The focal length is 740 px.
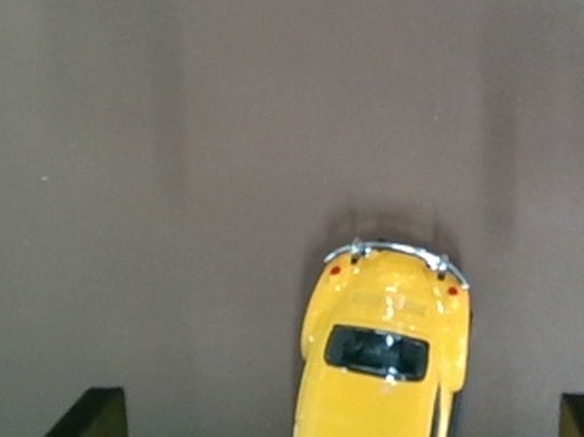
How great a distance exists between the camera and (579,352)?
0.200 meters

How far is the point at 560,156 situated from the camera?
0.190 m

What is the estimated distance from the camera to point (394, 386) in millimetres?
182

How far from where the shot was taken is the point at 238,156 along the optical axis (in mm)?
214

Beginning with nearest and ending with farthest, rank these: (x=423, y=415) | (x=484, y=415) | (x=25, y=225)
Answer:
1. (x=423, y=415)
2. (x=484, y=415)
3. (x=25, y=225)

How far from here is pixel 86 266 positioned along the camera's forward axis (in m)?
0.235

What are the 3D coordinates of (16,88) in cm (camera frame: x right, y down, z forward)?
(-8.1, -3.9, 22.8)

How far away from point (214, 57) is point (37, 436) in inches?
5.25

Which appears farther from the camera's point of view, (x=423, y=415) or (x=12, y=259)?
(x=12, y=259)

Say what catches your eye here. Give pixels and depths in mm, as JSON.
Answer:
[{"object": "car", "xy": [371, 434], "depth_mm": 183}]

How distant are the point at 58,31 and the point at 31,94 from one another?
0.81 inches

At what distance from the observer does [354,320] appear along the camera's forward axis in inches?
7.32

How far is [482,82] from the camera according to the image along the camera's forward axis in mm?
191

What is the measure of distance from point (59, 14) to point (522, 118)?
0.136m

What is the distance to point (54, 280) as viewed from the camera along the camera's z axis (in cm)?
23.9

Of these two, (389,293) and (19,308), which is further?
(19,308)

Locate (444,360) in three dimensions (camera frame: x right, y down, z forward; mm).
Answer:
(38, 35, 184)
